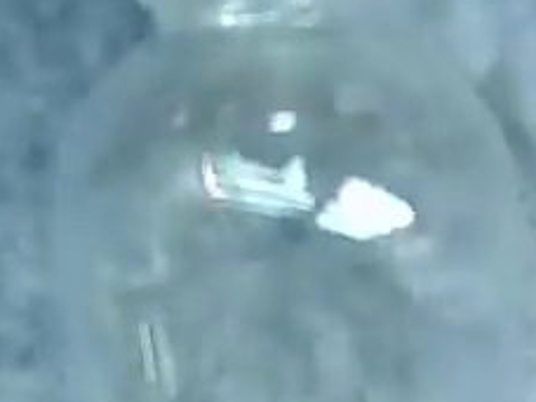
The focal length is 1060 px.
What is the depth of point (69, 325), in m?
0.120
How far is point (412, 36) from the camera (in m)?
0.104
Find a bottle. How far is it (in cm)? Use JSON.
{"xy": [292, 184], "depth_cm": 10.6}
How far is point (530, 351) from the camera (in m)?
0.120
